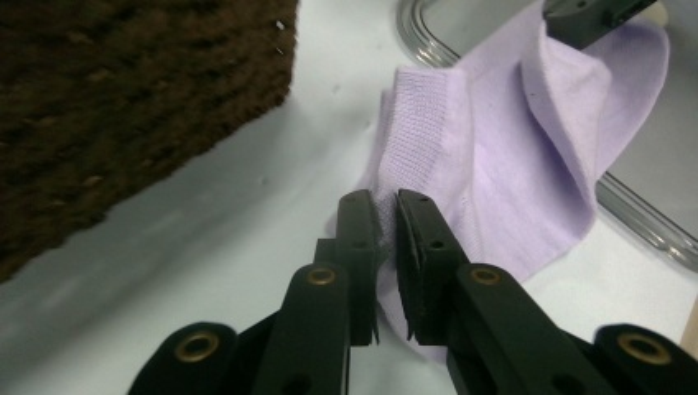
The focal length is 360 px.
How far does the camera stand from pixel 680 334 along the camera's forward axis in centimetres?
14.5

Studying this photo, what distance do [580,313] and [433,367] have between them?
0.07m

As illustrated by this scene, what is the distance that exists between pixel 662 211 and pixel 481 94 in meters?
0.10

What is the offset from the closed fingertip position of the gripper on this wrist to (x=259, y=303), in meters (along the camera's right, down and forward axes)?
(-0.039, 0.028, 0.004)

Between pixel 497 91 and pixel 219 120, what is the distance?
4.58 inches

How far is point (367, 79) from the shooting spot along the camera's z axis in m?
0.16

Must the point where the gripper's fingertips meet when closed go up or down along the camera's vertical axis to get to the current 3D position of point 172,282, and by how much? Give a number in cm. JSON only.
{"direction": "down", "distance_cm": 2.0}

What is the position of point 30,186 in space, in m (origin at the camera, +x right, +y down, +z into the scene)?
(-0.079, -0.003, 0.088)

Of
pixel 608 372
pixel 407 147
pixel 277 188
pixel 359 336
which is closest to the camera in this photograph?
pixel 608 372

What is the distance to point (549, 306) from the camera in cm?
13.8

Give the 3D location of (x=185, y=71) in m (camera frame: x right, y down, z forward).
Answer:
(-0.046, -0.035, 0.099)

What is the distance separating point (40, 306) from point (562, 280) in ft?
0.60

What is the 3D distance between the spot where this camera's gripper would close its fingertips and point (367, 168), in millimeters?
35

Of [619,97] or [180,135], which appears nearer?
[180,135]

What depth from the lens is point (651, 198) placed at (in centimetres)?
16.6

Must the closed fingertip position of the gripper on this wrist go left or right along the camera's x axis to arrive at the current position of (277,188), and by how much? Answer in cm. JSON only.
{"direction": "left", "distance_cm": 3.7}

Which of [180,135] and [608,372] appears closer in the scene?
[608,372]

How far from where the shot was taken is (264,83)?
12.7 cm

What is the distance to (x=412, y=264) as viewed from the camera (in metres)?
0.08

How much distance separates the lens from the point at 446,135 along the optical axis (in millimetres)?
110

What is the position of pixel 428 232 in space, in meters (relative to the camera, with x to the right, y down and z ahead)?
(0.017, 0.008, 0.078)

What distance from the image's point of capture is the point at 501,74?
15.7cm

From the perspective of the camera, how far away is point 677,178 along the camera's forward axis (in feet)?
0.57

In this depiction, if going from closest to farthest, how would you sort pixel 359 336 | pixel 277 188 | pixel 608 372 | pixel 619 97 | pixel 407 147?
pixel 608 372
pixel 359 336
pixel 407 147
pixel 277 188
pixel 619 97

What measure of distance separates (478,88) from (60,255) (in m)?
0.17

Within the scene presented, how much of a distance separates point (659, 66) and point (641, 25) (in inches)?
0.74
